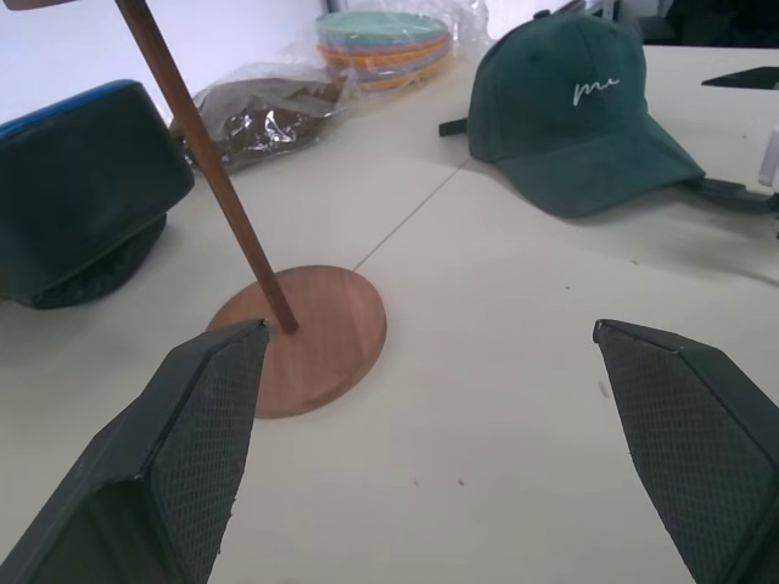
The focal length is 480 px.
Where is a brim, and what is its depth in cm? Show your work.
Pixel: (582, 179)
Endpoints: (521, 193), (680, 146)
Apparent span = √((680 - 521)² + (193 - 146)²) = 166 px
Physical span ≈ 13.6 cm
Distance from the camera = focal length × physical span / apparent span = 480 × 13.6 / 166 = 39.3 cm
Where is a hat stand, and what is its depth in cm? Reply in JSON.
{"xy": [325, 309], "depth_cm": 35.6}
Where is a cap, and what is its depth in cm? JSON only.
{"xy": [558, 116], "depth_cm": 41.9}
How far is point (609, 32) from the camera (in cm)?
41.1
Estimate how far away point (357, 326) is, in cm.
34.0
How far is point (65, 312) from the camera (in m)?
0.426
